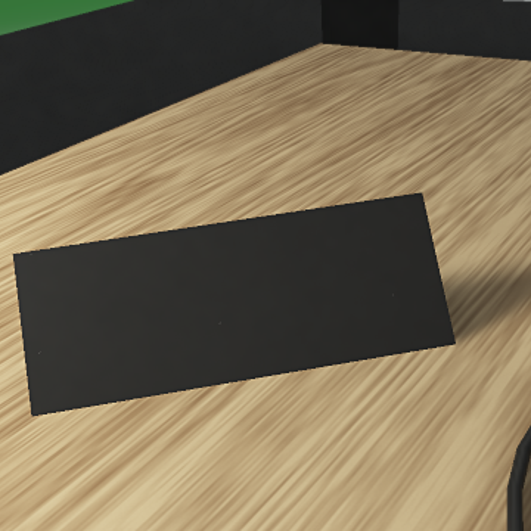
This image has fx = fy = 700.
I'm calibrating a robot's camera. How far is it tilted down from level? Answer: 30 deg
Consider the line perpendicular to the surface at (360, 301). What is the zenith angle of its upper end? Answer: 50 deg
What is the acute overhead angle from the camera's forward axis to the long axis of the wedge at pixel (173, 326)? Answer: 81 deg
